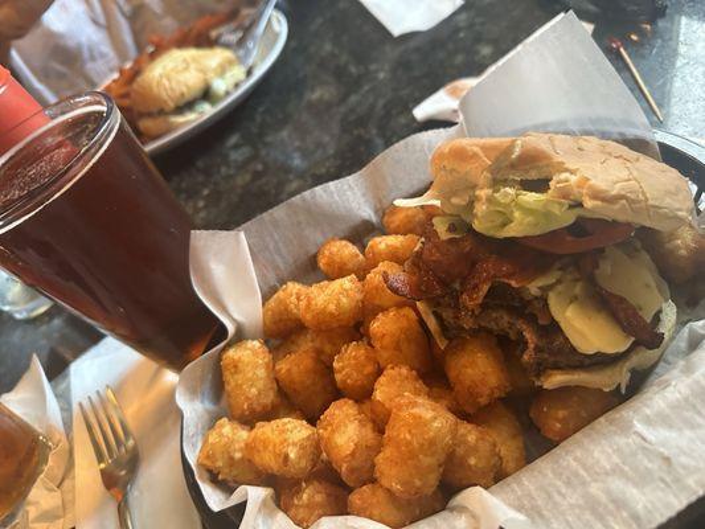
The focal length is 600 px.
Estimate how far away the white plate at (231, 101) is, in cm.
46.4
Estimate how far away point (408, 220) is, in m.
0.31
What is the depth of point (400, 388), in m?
0.25
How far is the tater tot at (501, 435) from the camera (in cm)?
24.1
